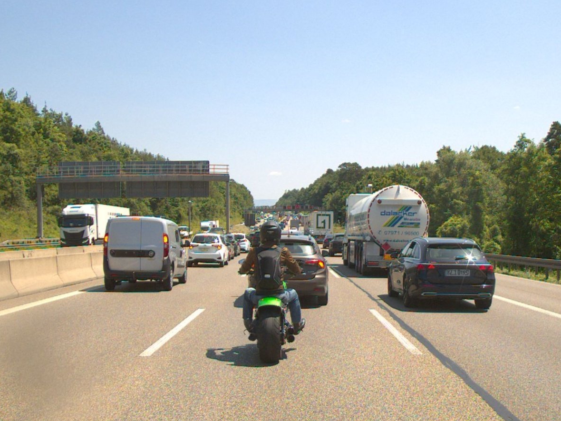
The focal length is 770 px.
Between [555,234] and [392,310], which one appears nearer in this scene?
[392,310]

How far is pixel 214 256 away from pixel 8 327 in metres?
22.5

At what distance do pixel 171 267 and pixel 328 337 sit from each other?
382 inches

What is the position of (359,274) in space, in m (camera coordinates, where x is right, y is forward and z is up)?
(3.10, 30.11, -2.39)

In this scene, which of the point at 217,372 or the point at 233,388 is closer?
the point at 233,388

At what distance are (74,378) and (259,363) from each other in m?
2.14

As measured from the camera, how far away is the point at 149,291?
20024 mm

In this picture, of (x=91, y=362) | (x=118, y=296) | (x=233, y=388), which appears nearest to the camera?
(x=233, y=388)

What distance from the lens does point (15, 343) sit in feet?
35.1

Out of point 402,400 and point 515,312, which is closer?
point 402,400

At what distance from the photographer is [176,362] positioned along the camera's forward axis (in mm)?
9104

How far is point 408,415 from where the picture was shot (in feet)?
21.2

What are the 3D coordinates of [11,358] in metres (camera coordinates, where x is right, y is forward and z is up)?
(-3.26, 9.39, -1.72)

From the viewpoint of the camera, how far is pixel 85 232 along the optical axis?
221ft

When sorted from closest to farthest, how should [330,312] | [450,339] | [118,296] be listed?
[450,339] → [330,312] → [118,296]

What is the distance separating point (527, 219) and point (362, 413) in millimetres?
64478

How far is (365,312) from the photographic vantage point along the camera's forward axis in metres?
15.1

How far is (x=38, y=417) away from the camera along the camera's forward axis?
647cm

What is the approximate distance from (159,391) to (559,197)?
5550 cm

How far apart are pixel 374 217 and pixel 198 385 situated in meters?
21.6

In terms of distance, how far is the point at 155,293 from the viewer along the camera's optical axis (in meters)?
19.3

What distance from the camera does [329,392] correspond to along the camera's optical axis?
7.39 meters

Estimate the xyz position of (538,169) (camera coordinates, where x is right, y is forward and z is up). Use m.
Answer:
(20.45, 60.11, 3.13)
